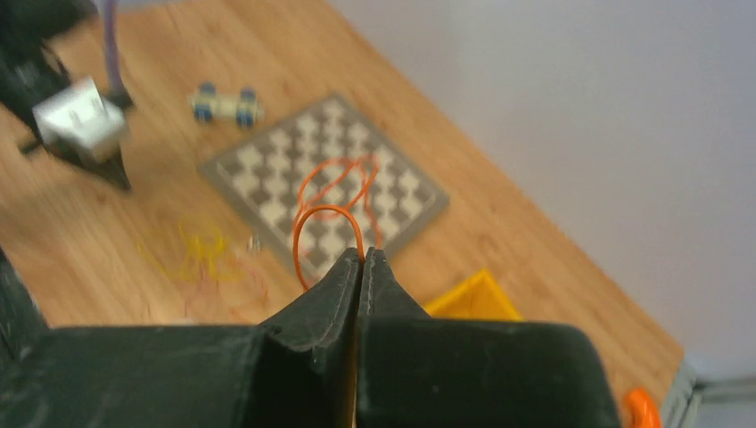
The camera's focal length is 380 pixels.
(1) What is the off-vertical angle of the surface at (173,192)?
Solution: 90°
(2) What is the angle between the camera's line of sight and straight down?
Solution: 33°
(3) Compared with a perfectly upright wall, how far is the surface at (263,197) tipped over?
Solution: 90°
